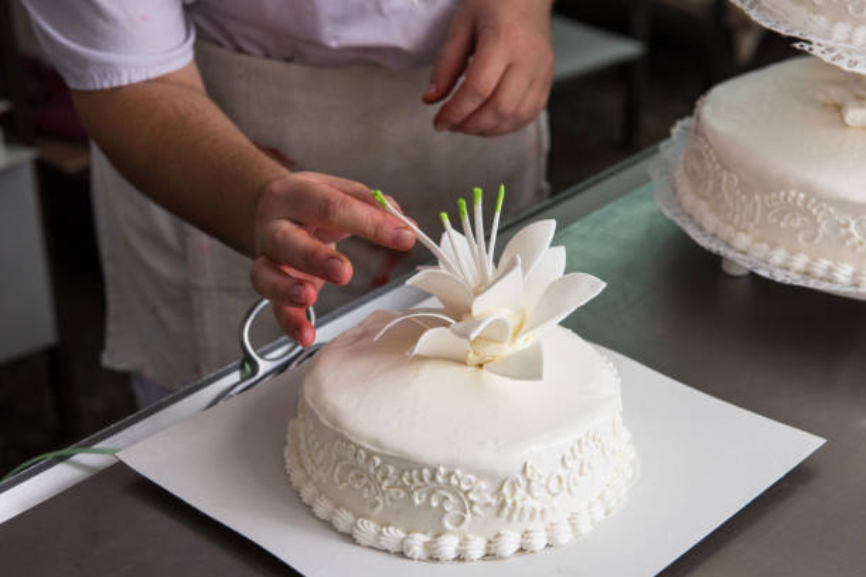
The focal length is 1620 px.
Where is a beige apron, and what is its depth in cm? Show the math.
Location: (321, 136)
Edges: (109, 301), (542, 115)
Span in the image = √((542 − 109)² + (301 − 115)²) = 471 px
Physical span ≈ 43.0 cm
Depth = focal length × physical span ÷ span in the image = 1620 × 43.0 ÷ 471 = 147.9 cm
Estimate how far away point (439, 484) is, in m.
0.951
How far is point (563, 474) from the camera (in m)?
0.970
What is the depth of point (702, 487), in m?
0.999
